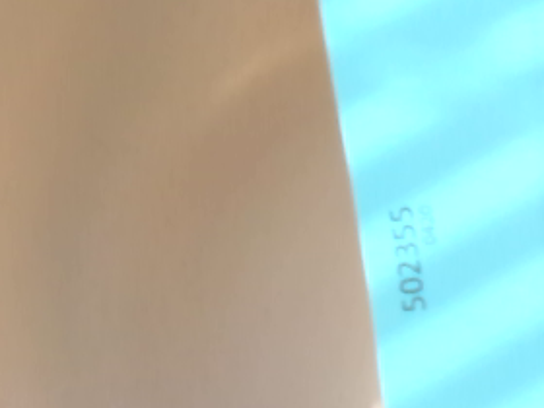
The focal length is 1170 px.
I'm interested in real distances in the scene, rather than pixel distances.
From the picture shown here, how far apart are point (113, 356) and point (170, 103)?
0.177 ft

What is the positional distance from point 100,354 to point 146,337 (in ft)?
0.041

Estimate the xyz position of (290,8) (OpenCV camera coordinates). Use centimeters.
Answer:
(0.4, -4.1, 25.0)

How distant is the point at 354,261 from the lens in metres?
0.261

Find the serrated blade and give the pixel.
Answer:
(463,144)

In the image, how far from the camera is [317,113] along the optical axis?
0.261m

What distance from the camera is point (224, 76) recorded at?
25.2cm

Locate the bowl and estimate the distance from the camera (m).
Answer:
[96,340], 0.239 m

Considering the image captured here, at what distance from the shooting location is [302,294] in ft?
0.850

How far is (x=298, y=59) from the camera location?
10.18 inches

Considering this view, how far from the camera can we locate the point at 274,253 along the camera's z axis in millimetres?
259

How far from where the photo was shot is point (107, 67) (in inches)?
8.93

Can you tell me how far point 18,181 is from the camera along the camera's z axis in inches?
8.52

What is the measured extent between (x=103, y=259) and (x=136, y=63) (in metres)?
0.041

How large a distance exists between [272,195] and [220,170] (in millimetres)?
13

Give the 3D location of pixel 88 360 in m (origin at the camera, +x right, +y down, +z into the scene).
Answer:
(-0.037, 0.032, 0.236)
